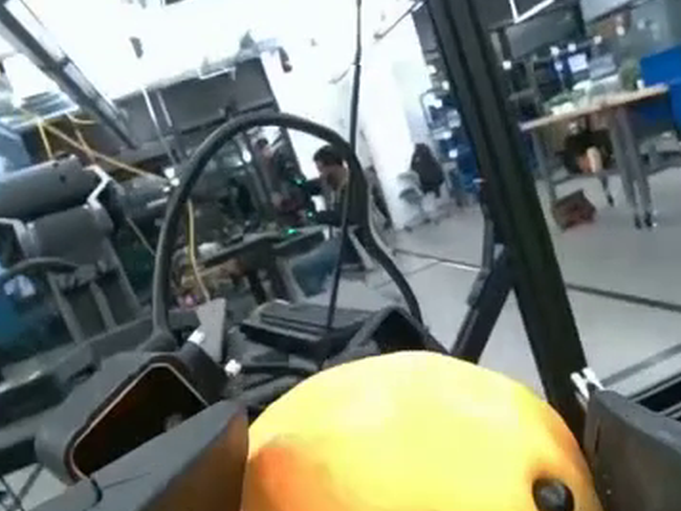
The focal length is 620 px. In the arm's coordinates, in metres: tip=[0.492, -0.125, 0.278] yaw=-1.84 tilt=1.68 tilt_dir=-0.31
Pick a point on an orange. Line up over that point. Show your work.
Orange: at (408, 504)
Going straight down, the gripper lands at: (412, 417)
Gap right in the image ≈ -0.004 m
Gap up in the image ≈ -0.022 m
Image right, in the arm's axes = (cos(yaw), sin(yaw)) = (cos(-1.84), sin(-1.84)) = (-0.266, -0.964)
Image up, in the arm's axes = (-sin(yaw), cos(yaw)) = (0.964, -0.266)
Move = gap right × image right + gap up × image up = -0.004 × (-0.266, -0.964) + (-0.022) × (0.964, -0.266) = (-0.020, 0.010) m
New position = tip + move = (0.492, -0.125) + (-0.020, 0.010) = (0.472, -0.115) m
Distance to move = √((-0.020)² + 0.010²) = 0.022 m
Lined up to begin with (within 0.02 m)? 0.022 ≥ 0.02, so no
